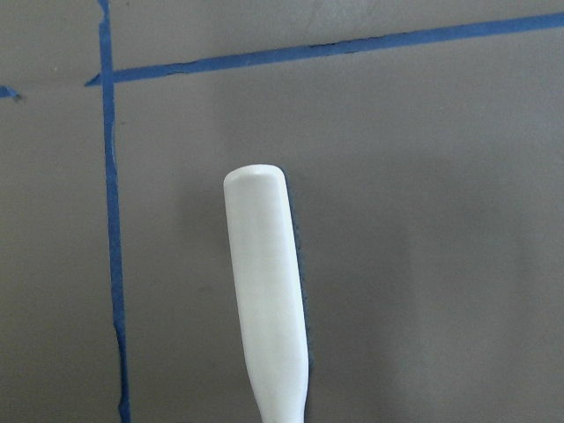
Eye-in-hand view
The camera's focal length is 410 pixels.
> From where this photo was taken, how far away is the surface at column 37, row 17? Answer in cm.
Depth: 33.6 cm.
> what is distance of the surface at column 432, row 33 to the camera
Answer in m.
Roughly 0.295 m.
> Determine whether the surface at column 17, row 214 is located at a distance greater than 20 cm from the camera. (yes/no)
Yes
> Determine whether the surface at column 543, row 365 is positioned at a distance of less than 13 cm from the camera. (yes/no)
No
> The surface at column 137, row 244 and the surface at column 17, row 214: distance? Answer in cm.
It comes to 10.7 cm.
